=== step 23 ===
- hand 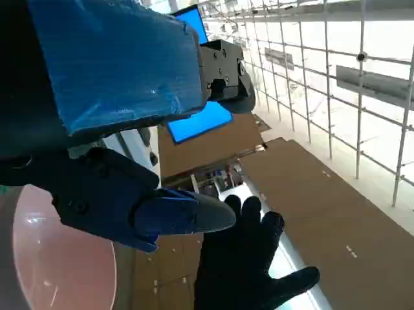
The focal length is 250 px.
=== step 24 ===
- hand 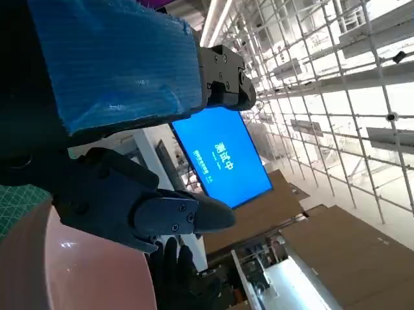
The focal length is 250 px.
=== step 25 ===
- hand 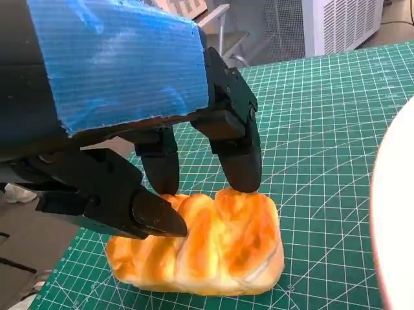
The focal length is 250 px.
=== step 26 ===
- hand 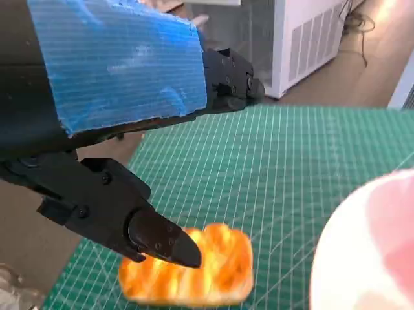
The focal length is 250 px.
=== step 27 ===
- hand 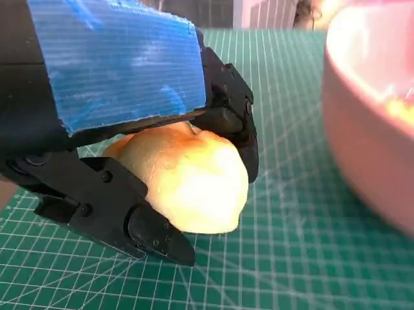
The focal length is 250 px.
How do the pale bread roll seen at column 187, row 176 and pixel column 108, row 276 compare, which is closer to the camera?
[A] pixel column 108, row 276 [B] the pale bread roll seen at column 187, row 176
[B] the pale bread roll seen at column 187, row 176
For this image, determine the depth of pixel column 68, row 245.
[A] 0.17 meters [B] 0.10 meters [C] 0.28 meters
[A] 0.17 meters
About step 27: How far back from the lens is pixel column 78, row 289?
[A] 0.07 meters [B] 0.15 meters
[B] 0.15 meters
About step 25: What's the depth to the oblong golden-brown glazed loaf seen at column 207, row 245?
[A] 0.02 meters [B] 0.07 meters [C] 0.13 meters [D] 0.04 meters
[C] 0.13 meters
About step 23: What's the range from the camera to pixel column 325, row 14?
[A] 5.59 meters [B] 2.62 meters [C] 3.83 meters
[B] 2.62 meters
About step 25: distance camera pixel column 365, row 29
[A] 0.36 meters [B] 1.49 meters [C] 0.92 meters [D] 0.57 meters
[B] 1.49 meters
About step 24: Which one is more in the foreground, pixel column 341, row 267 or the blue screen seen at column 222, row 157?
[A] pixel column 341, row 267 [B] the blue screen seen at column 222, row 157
[B] the blue screen seen at column 222, row 157
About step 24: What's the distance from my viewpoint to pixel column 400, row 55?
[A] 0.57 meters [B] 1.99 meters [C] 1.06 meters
[B] 1.99 meters
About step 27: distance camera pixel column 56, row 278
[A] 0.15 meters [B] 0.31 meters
[A] 0.15 meters
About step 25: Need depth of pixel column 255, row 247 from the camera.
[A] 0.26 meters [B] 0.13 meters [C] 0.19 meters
[B] 0.13 meters
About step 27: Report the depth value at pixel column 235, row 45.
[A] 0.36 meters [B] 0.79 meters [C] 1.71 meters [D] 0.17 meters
[A] 0.36 meters
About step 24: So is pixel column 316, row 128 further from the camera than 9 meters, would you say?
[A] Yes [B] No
[B] No
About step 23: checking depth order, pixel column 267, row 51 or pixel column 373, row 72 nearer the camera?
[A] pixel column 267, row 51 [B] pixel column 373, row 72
[B] pixel column 373, row 72
